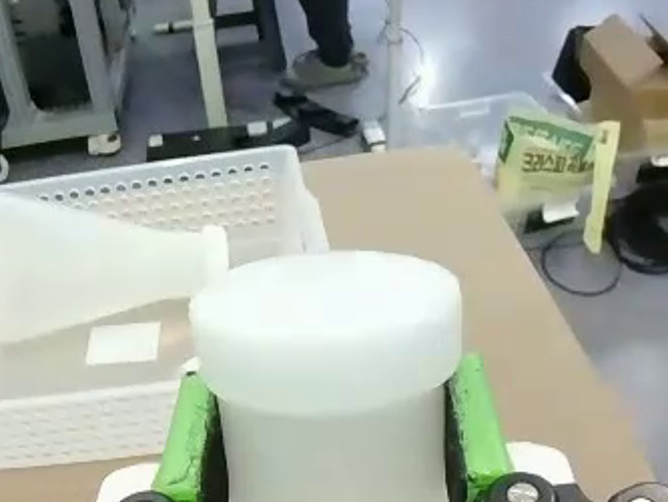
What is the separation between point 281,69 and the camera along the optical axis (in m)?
2.588

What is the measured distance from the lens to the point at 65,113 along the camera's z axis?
86.75 inches

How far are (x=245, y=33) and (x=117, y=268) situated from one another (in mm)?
2566

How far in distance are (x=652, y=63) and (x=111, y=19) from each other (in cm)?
178.2

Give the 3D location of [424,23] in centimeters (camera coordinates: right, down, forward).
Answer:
(39.5, -99.0, 304.2)

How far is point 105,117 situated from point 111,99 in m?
0.060

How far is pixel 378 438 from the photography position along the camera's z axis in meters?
0.131

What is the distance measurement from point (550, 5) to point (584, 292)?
1.954 metres

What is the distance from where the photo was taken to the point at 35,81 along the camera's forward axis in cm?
225.9

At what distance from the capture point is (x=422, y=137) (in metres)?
2.155

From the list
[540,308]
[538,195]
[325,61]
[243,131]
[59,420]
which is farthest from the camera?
[325,61]

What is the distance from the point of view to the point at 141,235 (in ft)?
1.560

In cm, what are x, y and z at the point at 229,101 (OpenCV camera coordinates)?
(-35.5, -51.0, 242.7)

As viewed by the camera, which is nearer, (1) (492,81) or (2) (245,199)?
(2) (245,199)

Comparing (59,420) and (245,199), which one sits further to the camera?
(245,199)

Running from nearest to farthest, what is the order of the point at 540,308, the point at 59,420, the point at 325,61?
the point at 59,420
the point at 540,308
the point at 325,61

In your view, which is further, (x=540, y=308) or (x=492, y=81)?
(x=492, y=81)

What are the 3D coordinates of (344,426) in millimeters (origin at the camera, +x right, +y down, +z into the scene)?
(2, 32, 129)

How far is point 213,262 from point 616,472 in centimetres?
28.7

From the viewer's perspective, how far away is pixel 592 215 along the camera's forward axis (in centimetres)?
178.6

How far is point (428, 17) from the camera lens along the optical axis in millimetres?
3090

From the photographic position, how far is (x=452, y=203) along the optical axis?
1.957 feet

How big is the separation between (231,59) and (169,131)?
1.743 feet
